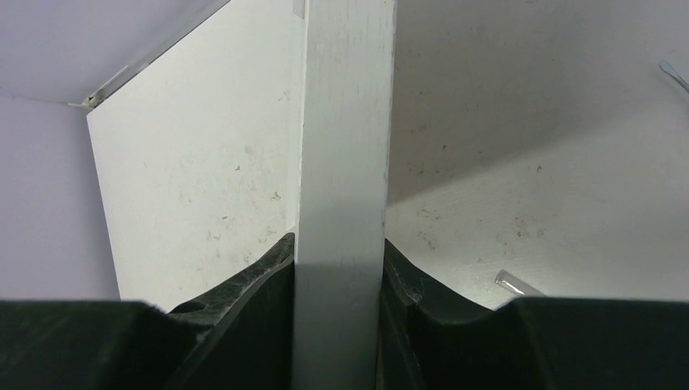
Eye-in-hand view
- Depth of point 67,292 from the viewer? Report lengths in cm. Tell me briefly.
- Relative to the camera, point 67,292 sits at a depth of 75.4cm.
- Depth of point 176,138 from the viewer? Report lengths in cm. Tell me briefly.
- Relative to the camera, point 176,138 sits at a depth of 68.1cm.
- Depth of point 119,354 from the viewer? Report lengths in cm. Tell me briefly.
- Relative to the camera, point 119,354 sits at a depth of 2.9cm.
